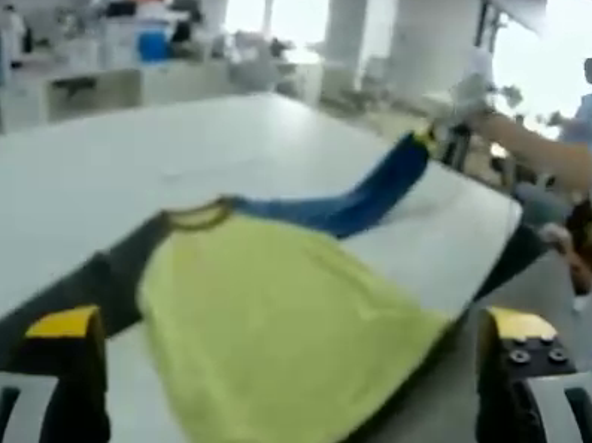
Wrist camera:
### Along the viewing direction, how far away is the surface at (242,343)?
34.7 centimeters.

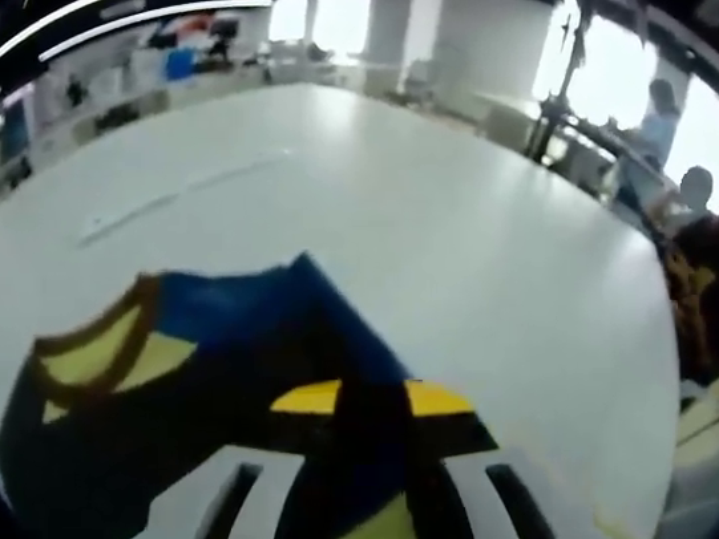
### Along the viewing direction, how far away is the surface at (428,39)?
301.3 centimeters.

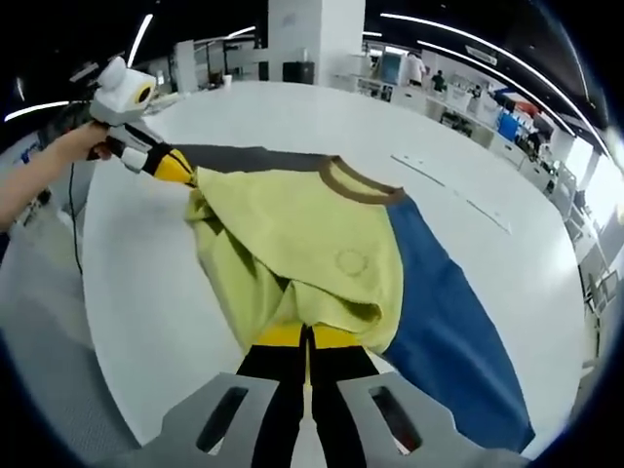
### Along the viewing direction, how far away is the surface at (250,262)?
19.5 centimeters.

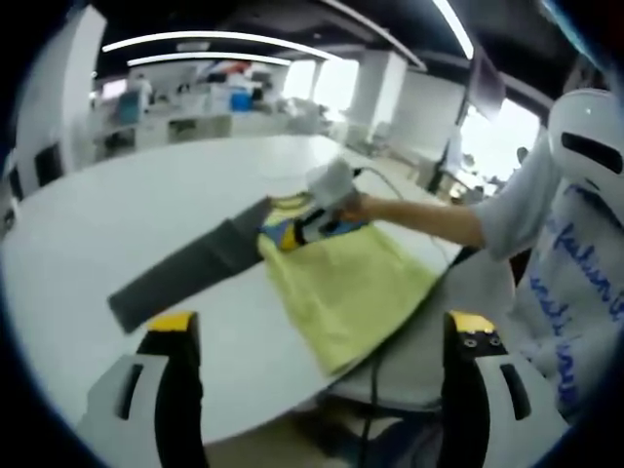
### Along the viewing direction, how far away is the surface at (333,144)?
129.4 centimeters.

